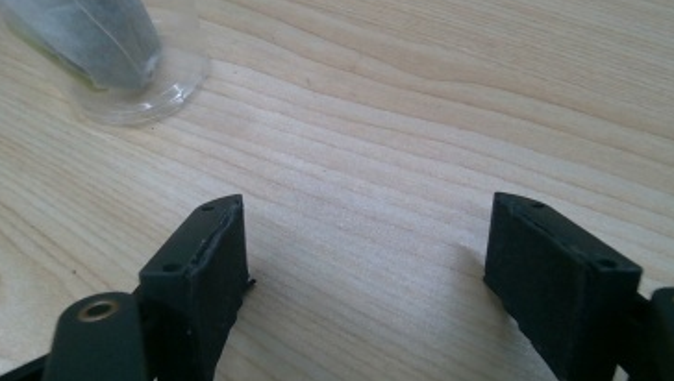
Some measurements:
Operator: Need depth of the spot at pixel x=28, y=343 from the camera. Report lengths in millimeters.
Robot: 96 millimeters
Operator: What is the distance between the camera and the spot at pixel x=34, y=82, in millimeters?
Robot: 141 millimeters
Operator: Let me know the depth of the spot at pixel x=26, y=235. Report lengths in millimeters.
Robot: 111 millimeters
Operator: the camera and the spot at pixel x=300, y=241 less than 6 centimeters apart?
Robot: No
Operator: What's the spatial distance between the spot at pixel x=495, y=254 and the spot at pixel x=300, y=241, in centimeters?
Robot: 5.0 centimeters
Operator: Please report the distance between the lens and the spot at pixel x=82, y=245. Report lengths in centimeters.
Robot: 11.0 centimeters
